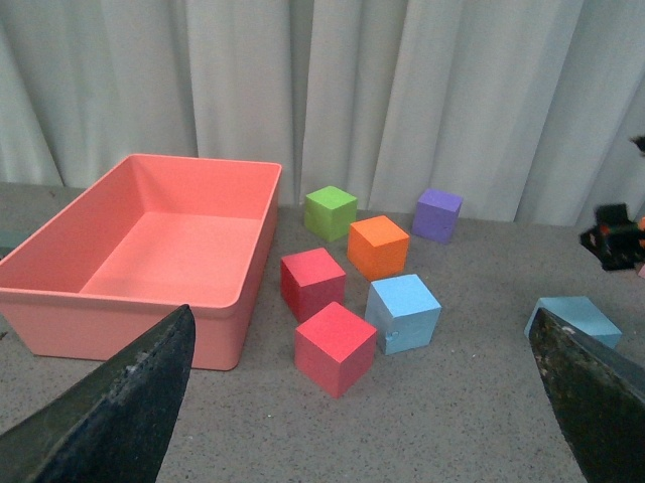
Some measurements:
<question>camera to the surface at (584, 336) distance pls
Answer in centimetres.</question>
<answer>8.6 cm or so.</answer>
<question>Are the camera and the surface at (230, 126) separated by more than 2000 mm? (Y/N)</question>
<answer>N</answer>
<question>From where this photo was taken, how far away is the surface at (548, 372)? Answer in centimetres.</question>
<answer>Depth: 9.1 cm.</answer>
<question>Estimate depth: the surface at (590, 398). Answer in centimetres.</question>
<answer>The surface at (590, 398) sits about 7.9 cm away.</answer>
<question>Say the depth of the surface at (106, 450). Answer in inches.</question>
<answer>Its depth is about 2.6 in.</answer>
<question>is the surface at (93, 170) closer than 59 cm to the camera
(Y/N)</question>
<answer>N</answer>
